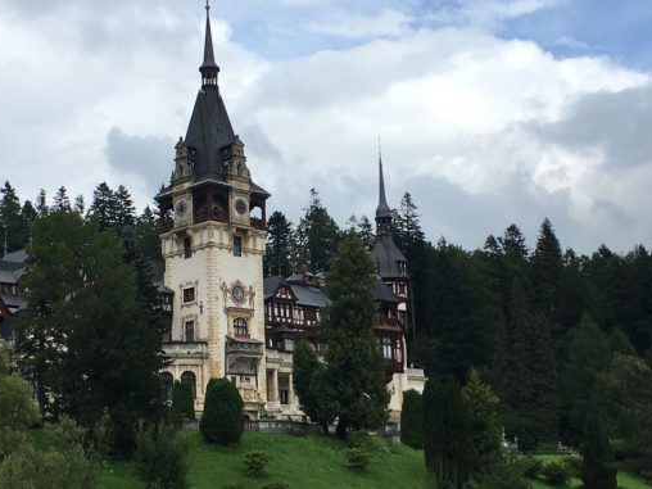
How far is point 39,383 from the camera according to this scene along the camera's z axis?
224 feet

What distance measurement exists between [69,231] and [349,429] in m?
20.4

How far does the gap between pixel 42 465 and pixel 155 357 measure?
62.5ft

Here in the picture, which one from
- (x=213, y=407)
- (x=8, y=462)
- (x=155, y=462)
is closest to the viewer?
(x=8, y=462)

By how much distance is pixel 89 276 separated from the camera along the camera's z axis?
72.2m

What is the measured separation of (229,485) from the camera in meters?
60.0

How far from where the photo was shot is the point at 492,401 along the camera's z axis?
69.4 metres

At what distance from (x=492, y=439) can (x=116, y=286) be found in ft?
77.4

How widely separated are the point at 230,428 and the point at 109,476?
986 cm

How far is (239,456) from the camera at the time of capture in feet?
215

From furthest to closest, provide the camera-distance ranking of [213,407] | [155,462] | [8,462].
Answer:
[213,407] > [155,462] > [8,462]

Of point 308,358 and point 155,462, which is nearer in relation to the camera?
point 155,462

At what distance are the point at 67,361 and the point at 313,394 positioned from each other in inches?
658

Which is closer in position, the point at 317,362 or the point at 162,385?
the point at 162,385

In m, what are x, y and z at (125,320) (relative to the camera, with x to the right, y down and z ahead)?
(-10.51, 3.96, 63.79)

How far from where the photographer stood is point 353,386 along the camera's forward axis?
71991 millimetres

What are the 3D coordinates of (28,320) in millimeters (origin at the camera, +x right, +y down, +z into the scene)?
(-16916, 4312, 69421)

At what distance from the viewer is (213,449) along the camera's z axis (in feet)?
216

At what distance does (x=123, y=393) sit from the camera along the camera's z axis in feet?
201

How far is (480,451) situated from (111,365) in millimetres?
20881

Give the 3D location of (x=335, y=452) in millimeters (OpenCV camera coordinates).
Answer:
(552, 11923, 69810)

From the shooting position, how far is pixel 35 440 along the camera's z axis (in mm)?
60342

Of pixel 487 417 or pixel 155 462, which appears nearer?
pixel 155 462
